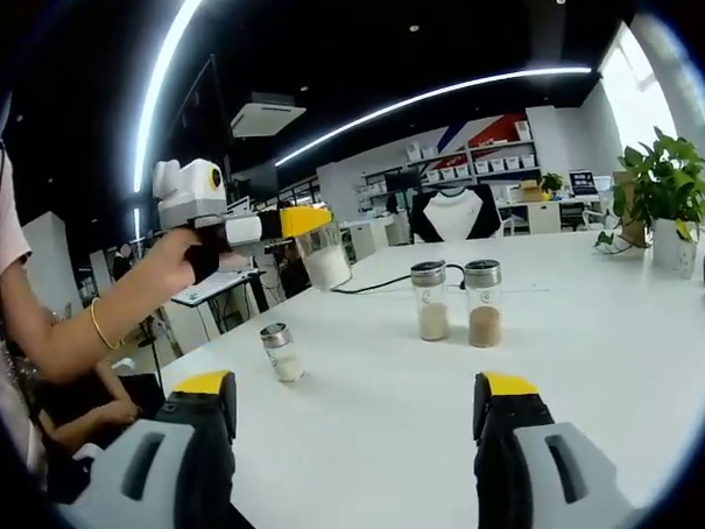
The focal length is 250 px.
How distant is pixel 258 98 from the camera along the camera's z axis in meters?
2.305

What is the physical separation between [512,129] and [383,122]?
2.861 meters

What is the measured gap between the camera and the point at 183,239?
0.664ft

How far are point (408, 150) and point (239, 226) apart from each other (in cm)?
557.1

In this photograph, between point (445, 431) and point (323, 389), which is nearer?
point (445, 431)

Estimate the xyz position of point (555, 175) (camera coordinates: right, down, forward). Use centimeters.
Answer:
(243.4, -107.9, 204.5)

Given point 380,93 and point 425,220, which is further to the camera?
point 380,93

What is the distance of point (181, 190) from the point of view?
190 mm

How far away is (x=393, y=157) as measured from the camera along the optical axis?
17.341 feet

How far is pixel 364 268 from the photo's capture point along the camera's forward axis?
970 millimetres

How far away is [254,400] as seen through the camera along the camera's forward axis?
0.309 meters

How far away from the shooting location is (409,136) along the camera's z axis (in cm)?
497.6

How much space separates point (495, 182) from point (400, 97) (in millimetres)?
2413

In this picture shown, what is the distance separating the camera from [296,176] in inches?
226.60

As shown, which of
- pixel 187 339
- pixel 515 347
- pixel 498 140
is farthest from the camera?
pixel 498 140

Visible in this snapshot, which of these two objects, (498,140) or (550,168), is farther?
(498,140)

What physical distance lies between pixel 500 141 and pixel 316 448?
5.302m

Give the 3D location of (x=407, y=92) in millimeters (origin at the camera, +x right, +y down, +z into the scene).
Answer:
(923, -2926, 3347)

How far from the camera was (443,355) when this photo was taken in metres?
0.330

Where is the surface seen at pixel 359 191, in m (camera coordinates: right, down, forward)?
(0.166, -1.761, 5.746)

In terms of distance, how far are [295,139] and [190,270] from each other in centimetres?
492.5

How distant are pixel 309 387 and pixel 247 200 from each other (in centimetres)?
61.9

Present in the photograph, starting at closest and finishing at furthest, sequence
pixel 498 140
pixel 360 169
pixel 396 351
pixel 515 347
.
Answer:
pixel 515 347, pixel 396 351, pixel 498 140, pixel 360 169
